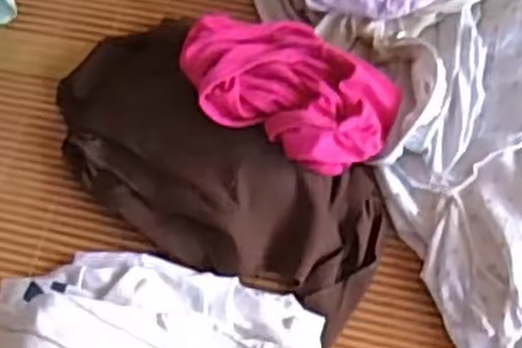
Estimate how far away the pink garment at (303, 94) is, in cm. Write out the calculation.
Opposite edges: (183, 39), (386, 143)
Actual span ≈ 18.5 cm
Apparent span = √((386 − 183)² + (143 − 39)²) = 228 px
Focal length ≈ 830 px
Distance from the camera = focal length × actual span / apparent span = 830 × 18.5 / 228 = 67.3 cm
